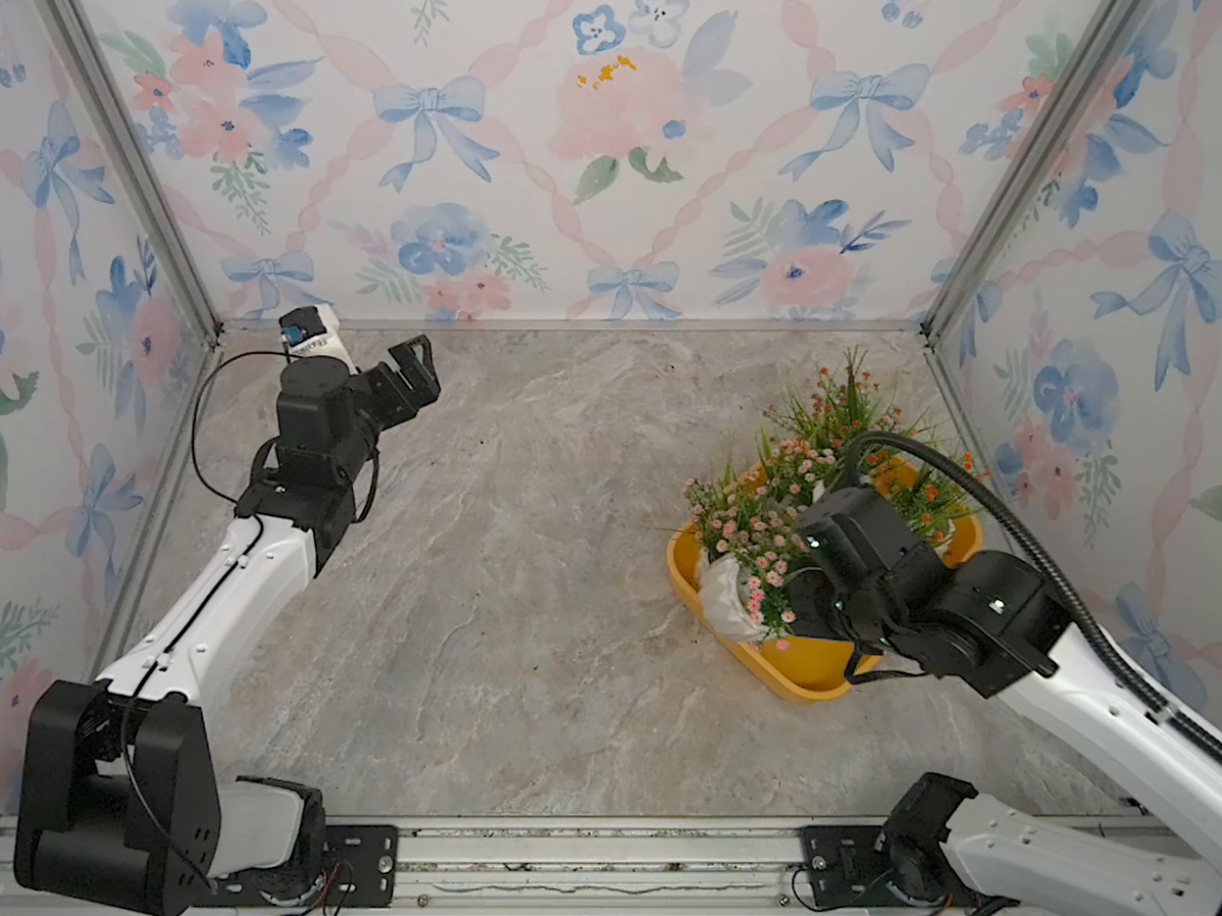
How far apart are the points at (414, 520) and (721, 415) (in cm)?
47.1
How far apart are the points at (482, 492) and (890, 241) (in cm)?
71.5
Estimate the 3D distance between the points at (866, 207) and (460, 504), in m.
0.72
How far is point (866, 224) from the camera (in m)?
1.13
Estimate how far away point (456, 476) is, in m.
1.05
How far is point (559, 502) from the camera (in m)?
1.02
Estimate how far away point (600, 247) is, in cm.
115.7
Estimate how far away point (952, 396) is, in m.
1.19
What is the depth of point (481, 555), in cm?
97.4
